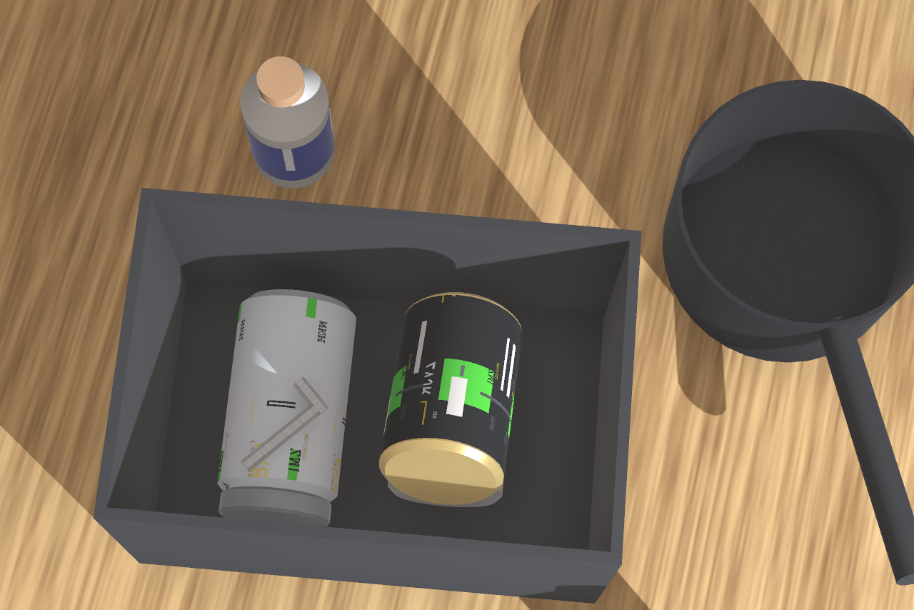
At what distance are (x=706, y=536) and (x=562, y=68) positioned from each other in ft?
1.143

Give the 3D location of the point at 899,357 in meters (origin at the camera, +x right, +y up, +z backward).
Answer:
(0.303, -0.036, -1.224)

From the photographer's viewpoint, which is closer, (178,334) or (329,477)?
(329,477)

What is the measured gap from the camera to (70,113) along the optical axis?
1266 millimetres

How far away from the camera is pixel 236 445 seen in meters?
1.128

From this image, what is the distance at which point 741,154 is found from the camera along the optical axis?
1261 millimetres

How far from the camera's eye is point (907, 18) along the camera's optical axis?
129.7 cm

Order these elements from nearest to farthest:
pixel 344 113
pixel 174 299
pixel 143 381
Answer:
pixel 143 381 → pixel 174 299 → pixel 344 113

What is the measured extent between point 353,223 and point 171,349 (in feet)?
0.604

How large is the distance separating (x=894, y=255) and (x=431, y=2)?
0.375 metres

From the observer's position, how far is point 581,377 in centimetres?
121.3

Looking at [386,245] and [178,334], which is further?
[178,334]

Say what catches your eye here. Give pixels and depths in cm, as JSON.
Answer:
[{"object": "jar", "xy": [270, 401], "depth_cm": 112.7}, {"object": "pot", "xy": [803, 250], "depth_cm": 124.1}]

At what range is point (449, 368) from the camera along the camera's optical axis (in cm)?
104.8

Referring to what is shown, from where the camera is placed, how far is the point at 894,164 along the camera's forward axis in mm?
1207

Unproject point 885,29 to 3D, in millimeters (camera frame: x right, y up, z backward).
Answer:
(310, 199, -1295)

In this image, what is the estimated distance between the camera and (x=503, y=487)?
46.87 inches

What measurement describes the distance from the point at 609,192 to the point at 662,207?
3.8 cm
